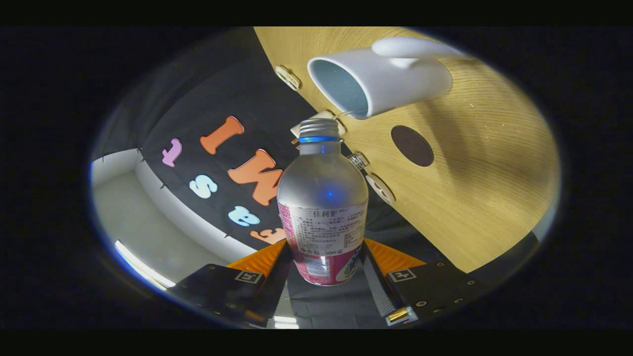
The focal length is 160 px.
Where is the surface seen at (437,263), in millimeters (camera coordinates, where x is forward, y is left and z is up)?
(69, -73, -56)

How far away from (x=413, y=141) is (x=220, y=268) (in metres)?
0.25

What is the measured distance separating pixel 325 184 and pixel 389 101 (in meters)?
0.07

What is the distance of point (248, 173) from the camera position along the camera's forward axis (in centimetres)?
74.4

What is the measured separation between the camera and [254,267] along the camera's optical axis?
8.9cm

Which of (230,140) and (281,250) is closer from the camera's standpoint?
(281,250)

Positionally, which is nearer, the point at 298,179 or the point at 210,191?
the point at 298,179

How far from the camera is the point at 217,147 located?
0.63 meters

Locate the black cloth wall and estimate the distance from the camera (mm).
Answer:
(217, 163), 677 mm

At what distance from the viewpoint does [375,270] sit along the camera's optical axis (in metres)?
0.09

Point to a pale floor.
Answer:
[143, 227]

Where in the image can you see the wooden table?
(470, 198)

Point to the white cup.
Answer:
[390, 79]

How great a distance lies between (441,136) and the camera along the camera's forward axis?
12.6 centimetres

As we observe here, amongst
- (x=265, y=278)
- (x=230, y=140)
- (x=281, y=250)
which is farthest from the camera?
(x=230, y=140)

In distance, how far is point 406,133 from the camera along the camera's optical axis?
0.19m

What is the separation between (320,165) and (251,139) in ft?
2.23

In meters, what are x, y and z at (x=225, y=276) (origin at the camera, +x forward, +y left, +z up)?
(0.065, 0.053, -0.060)

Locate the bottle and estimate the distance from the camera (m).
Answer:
(322,202), 0.089 m

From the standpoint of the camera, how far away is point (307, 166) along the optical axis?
9.6 cm

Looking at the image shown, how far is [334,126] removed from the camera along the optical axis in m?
0.10

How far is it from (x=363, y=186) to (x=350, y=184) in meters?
0.01

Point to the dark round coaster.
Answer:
[412,145]
